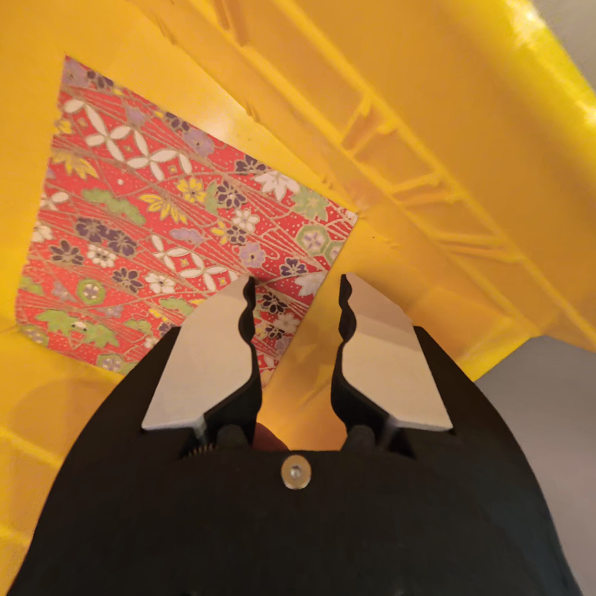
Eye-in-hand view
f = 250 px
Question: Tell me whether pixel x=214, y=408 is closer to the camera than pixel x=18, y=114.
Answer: yes

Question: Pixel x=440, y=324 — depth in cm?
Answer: 12.6cm

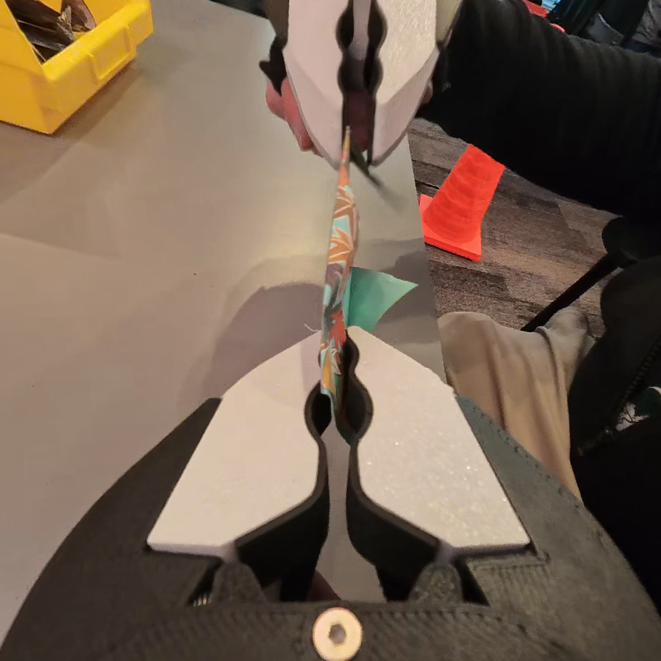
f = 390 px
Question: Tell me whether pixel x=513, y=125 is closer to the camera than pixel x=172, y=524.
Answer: no

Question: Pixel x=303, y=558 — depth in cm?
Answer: 7.0cm

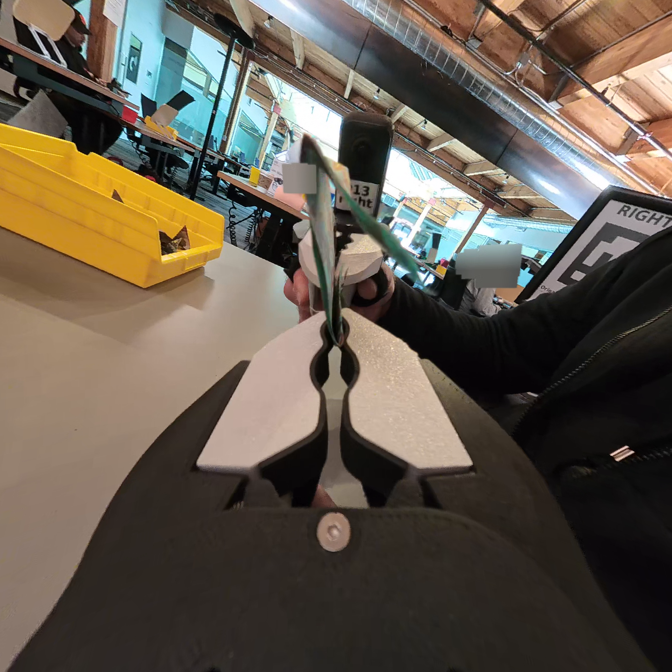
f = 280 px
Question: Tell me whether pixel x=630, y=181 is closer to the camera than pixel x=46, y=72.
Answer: no

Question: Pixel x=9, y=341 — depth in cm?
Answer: 23.9cm

